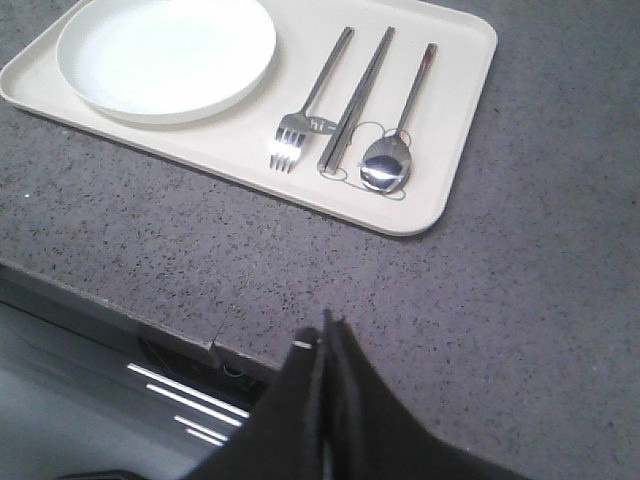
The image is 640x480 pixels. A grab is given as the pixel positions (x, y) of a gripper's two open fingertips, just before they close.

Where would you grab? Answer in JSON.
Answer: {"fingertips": [[264, 127], [321, 141]]}

